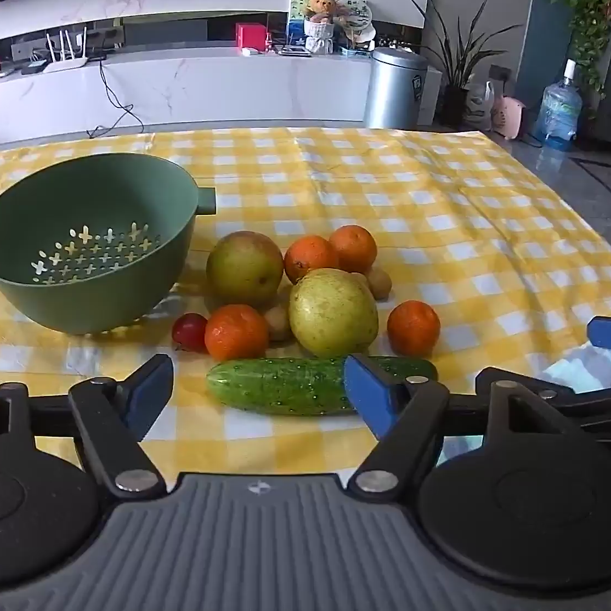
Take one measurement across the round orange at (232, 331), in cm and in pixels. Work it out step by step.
Actual size ≈ 4.5 cm
Edges: (204, 334), (268, 328)
Size in the image = sqrt((268 - 204)^2 + (334 - 328)^2) = 64 px
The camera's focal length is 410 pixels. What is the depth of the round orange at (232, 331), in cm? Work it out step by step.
Depth = focal length * actual size / size in the image = 410 * 4.5 / 64 = 28.8 cm
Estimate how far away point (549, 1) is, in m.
1.668
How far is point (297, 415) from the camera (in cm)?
25.9
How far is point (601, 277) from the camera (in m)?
0.392
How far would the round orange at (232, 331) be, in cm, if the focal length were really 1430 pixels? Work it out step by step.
Depth = focal length * actual size / size in the image = 1430 * 4.5 / 64 = 100.5 cm
